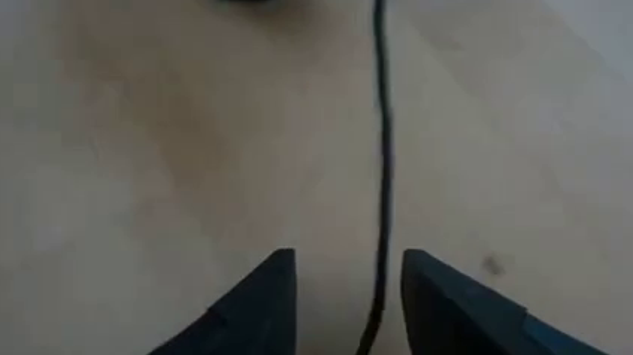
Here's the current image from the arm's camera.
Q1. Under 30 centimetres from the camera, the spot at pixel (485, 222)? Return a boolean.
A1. True

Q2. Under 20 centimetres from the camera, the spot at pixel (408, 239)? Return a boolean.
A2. True

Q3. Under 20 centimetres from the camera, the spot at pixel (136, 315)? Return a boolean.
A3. True

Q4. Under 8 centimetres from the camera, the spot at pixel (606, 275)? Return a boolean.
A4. False

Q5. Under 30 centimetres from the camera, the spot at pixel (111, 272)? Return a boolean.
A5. True

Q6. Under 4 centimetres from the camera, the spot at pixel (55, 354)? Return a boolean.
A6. False

